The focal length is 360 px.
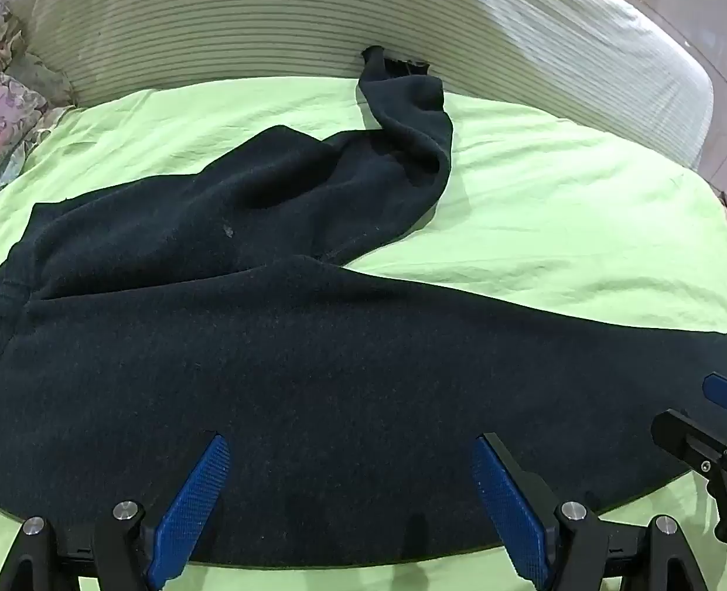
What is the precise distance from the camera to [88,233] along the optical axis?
202mm

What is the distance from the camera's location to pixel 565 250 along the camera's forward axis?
26.5 centimetres

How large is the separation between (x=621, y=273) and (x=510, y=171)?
149 mm

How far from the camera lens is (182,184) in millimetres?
250

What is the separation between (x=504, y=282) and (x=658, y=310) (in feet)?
0.528

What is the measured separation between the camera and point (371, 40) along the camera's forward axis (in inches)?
14.28

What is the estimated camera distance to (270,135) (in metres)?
0.275

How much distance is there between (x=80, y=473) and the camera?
0.418 feet

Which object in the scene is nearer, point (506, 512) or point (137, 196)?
point (506, 512)

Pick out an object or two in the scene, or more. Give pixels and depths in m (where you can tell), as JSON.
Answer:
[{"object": "green bed sheet", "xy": [560, 208], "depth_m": 0.298}, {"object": "white striped padded headboard", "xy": [297, 21]}]

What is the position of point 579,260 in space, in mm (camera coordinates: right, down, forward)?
(177, -33, 258)

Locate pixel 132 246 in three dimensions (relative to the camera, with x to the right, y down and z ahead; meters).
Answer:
(-0.151, -0.036, 0.201)

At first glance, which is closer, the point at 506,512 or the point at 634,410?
the point at 506,512

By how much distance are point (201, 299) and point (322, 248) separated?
0.284 ft

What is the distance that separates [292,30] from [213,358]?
0.409 metres

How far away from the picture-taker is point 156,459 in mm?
143

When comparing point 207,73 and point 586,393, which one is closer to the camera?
point 586,393

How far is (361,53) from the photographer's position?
1.240 ft
